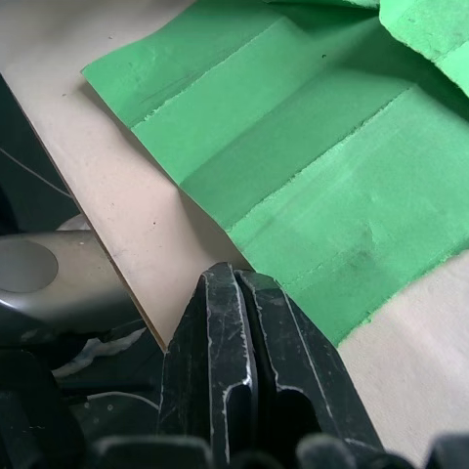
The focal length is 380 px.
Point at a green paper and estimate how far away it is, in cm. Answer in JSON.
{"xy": [342, 161], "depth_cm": 10.4}
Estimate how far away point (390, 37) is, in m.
0.12
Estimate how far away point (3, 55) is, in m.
0.18
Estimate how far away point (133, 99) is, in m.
0.14
